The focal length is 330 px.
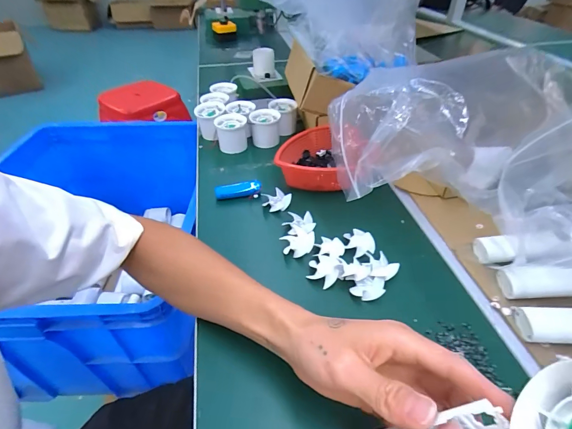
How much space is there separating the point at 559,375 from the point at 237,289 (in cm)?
23.3

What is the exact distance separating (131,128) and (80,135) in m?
0.134

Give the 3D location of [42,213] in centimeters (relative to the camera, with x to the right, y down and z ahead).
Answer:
(-19.4, -0.1, 26.6)

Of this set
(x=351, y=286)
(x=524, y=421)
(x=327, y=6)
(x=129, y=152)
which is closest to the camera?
(x=524, y=421)

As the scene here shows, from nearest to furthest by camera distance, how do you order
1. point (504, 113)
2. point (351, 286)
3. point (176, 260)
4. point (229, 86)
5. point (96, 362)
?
1. point (176, 260)
2. point (351, 286)
3. point (504, 113)
4. point (96, 362)
5. point (229, 86)

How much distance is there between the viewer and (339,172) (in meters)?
0.461

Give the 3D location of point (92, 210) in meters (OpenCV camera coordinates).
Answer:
(-0.178, -0.003, 0.306)

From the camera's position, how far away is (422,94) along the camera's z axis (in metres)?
0.342

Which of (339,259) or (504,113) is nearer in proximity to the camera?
(339,259)

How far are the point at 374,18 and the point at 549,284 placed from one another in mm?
441

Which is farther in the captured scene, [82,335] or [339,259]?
[82,335]

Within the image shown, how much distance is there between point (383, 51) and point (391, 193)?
0.246 metres

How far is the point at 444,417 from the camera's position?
7.56 inches

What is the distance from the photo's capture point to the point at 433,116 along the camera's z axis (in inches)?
13.62

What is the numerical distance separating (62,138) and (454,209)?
94.4 cm

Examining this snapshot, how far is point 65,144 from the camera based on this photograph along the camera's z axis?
2.906 ft

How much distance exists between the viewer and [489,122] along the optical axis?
45.4cm

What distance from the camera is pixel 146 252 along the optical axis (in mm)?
345

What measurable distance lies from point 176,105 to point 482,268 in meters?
1.379

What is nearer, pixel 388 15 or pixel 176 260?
pixel 176 260

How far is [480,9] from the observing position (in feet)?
5.257

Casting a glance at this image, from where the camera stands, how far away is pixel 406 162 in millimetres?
377

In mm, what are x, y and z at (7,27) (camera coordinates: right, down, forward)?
(-1662, -1113, 1989)
